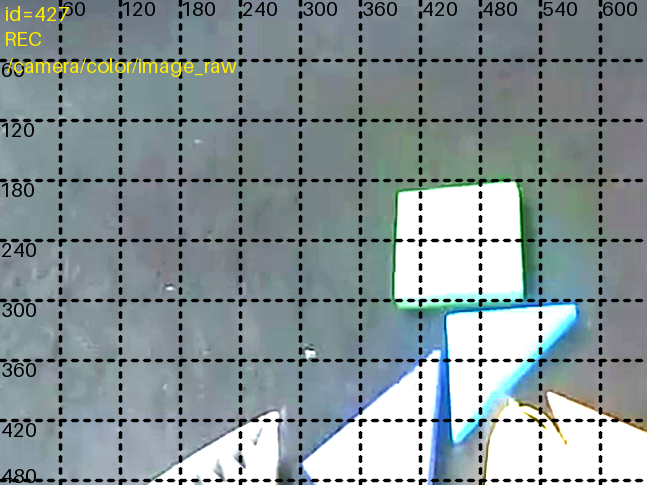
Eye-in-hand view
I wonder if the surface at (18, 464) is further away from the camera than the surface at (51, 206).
nope
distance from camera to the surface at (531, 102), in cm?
about 24.9cm
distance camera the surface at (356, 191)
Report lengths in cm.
about 25.1cm
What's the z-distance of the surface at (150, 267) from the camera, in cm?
about 25.7cm
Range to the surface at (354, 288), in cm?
about 23.5cm
